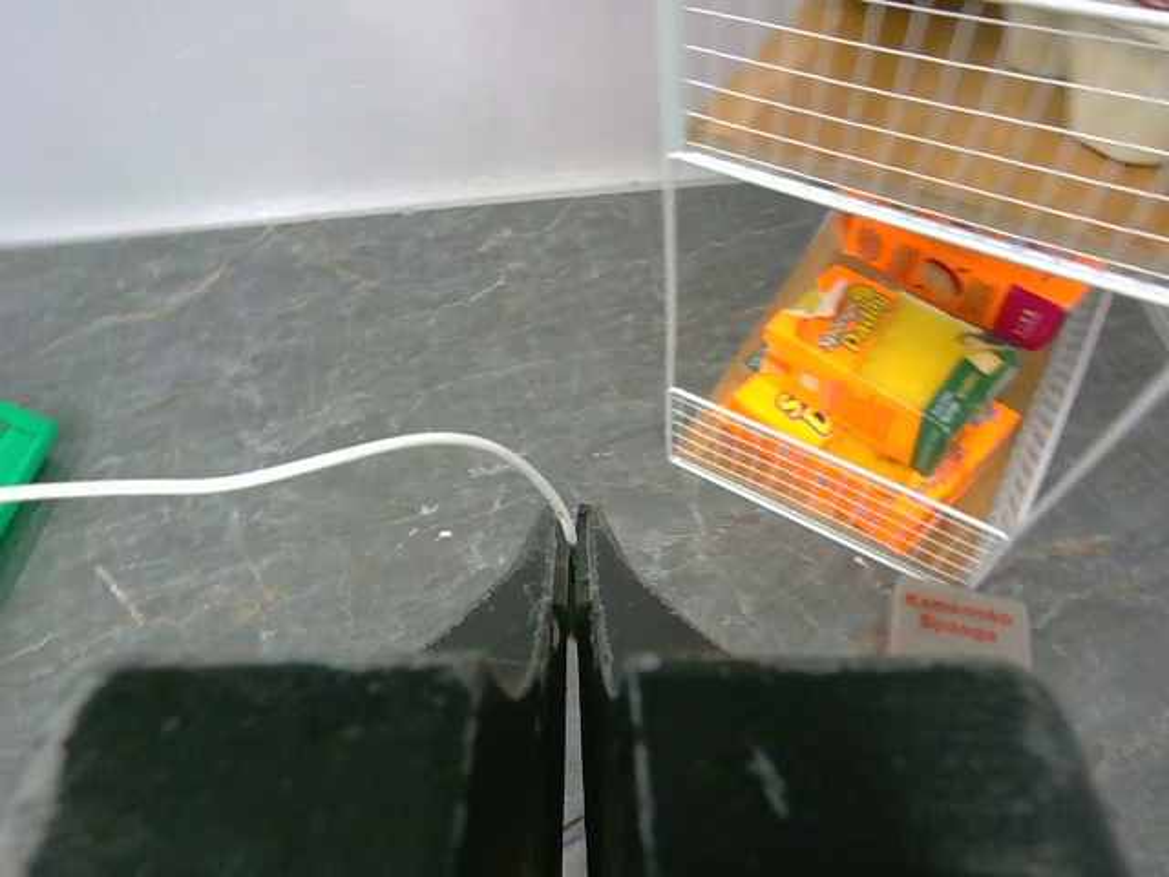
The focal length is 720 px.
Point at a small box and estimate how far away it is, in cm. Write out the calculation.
Location: (879, 360)
Edges: (783, 309), (972, 414)
Span in the image = sqrt((972 - 783)^2 + (414 - 309)^2) = 216 px
True span: about 11.7 cm
Depth = focal length * true span / span in the image = 720 * 11.7 / 216 = 39.0 cm
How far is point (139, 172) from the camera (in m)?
0.70
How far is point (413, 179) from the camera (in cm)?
69.8
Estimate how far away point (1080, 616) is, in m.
0.40
